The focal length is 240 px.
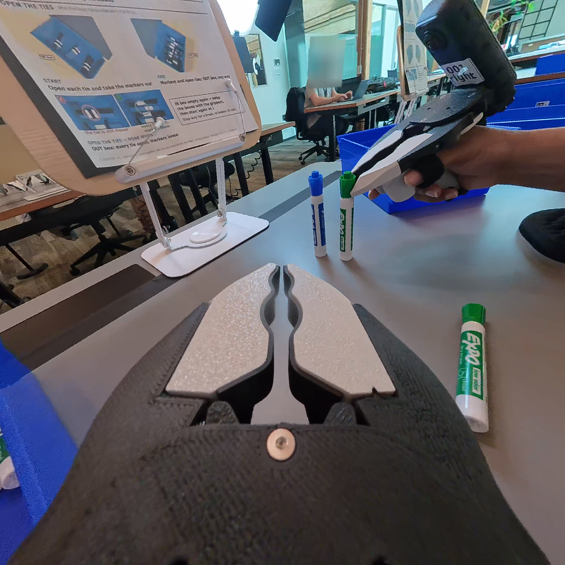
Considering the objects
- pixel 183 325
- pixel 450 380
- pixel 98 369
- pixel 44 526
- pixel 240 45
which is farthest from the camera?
pixel 240 45

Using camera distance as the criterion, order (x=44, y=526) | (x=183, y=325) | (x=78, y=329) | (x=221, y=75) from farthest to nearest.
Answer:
(x=221, y=75), (x=78, y=329), (x=183, y=325), (x=44, y=526)

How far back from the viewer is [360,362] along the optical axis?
72 mm

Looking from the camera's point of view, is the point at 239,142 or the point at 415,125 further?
the point at 239,142

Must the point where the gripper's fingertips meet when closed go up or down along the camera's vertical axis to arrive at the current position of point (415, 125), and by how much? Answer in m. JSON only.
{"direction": "up", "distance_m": 0.169}

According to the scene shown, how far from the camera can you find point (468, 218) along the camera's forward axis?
1.267 ft

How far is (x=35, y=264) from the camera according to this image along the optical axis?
2.41 meters

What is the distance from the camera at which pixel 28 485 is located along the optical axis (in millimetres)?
91

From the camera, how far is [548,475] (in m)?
0.14

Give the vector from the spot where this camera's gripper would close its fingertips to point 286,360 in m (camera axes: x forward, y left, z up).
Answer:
(0.089, -0.004, -0.086)

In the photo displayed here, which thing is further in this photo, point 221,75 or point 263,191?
point 263,191

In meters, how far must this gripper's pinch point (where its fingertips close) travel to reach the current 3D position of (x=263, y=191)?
0.59

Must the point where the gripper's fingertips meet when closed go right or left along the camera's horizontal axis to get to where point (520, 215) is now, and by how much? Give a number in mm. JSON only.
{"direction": "right", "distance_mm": 370}

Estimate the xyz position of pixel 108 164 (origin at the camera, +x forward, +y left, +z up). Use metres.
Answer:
(0.291, 0.213, 0.144)

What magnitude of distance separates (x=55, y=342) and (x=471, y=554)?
1.391 feet

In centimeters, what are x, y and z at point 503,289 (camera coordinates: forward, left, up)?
(25.9, -24.2, -0.8)

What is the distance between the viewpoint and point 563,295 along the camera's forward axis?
24.1 centimetres

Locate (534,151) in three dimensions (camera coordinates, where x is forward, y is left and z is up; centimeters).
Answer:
(24.6, -26.2, 13.6)

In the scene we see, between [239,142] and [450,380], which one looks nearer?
[450,380]

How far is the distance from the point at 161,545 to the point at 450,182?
0.37m

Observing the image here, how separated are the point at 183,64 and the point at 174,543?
49.2 centimetres

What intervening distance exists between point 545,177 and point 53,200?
164.5cm

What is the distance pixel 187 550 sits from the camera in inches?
1.47

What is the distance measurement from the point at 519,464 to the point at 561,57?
303.5cm

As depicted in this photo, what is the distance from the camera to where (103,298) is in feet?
1.22

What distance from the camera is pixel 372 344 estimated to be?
79mm

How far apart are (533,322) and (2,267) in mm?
3904
